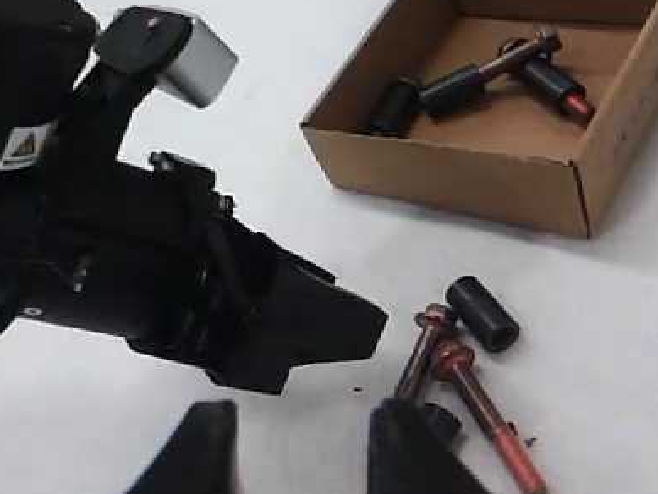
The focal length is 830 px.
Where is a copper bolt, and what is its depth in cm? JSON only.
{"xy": [452, 359], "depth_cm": 35.8}
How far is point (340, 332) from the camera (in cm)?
30.0
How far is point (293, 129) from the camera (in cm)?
52.1
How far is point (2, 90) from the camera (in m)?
0.217
